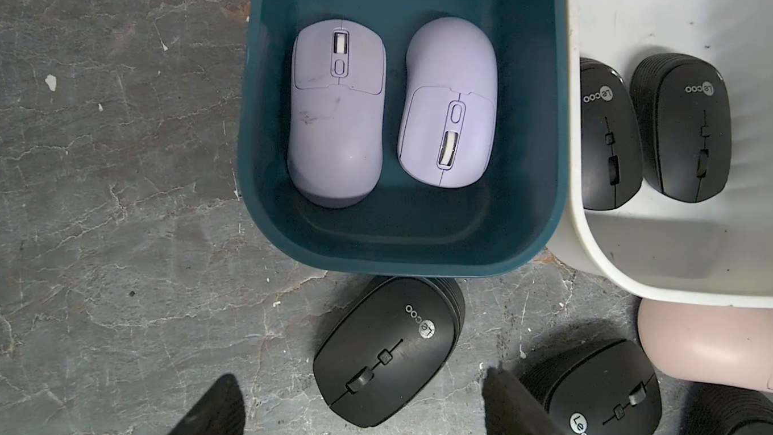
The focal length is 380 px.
- the black mouse located at (386, 348) side-to-side offset from the jaws: Right 1.2 cm
- estimated depth of the black mouse located at (386, 348): 21.0 cm
- the pink mouse located at (731, 346) ahead of fingertips along the approach axis: 9.8 cm
- lateral gap from the jaws to the pink mouse located at (731, 346): Right 21.6 cm
